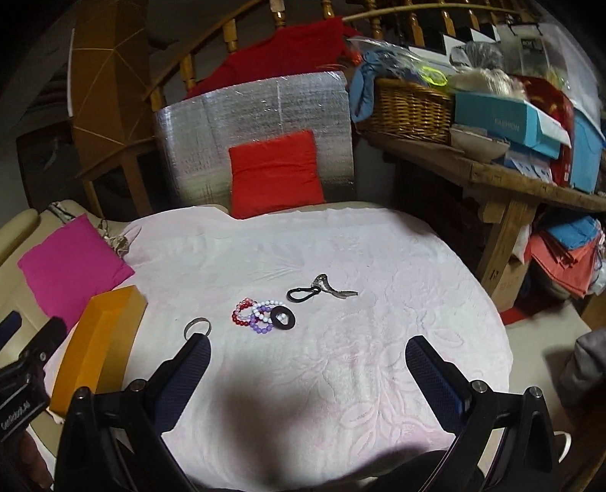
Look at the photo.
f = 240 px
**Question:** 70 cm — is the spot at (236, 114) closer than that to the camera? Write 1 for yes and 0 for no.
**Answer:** 0

